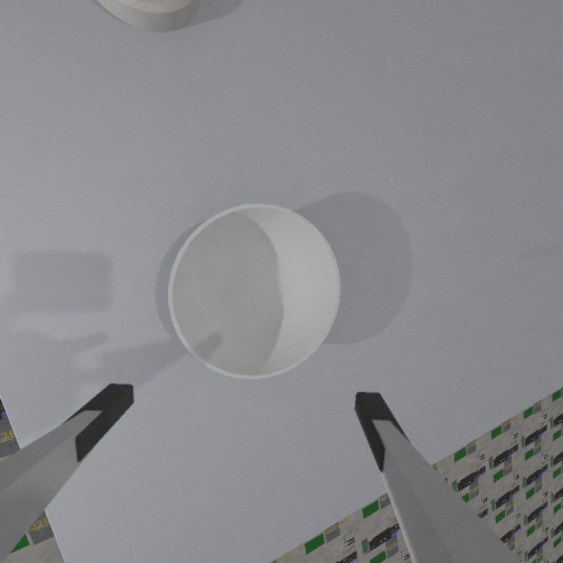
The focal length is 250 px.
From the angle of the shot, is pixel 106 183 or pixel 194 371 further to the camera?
pixel 194 371

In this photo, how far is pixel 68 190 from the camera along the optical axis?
18.6 cm

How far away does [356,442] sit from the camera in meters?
0.30

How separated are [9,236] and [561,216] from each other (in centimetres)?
67.7

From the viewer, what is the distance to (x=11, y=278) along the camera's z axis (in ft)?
0.59

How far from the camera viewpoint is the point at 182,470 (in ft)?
0.78

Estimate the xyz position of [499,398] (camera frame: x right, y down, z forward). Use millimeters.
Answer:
(337, 181, 388)

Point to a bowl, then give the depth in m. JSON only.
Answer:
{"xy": [254, 291], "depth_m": 0.237}

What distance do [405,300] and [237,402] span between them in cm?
22.5

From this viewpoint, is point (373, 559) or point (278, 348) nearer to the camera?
point (278, 348)

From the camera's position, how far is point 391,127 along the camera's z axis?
27.3cm

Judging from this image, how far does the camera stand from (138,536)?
230mm

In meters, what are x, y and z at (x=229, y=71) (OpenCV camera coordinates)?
(-0.045, -0.181, 0.214)

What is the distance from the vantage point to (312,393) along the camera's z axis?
0.903ft

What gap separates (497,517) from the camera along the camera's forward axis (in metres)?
1.76

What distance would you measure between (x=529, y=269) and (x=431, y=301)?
203 mm

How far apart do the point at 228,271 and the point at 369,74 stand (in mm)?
252
